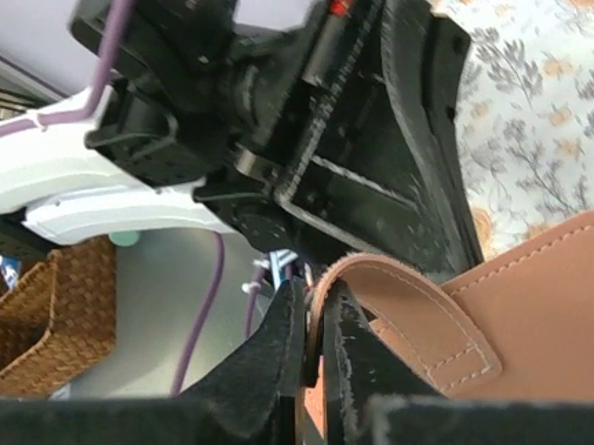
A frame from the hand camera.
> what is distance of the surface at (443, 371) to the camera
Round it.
19 centimeters.
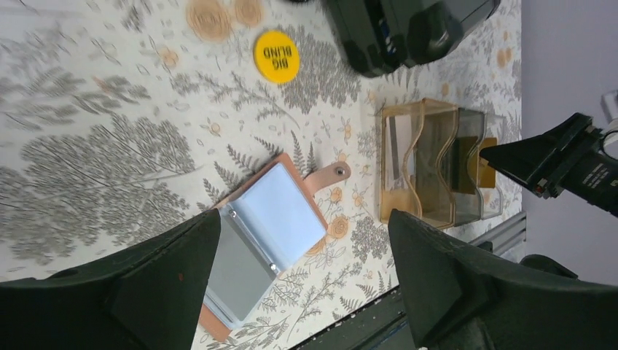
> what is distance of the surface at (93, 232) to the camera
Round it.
22 centimeters.
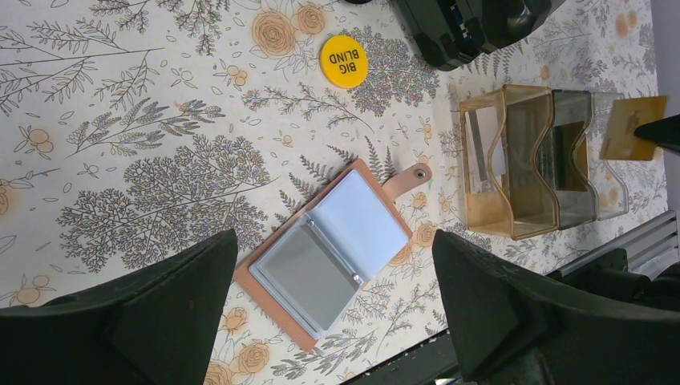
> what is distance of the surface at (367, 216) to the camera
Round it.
33 centimeters.
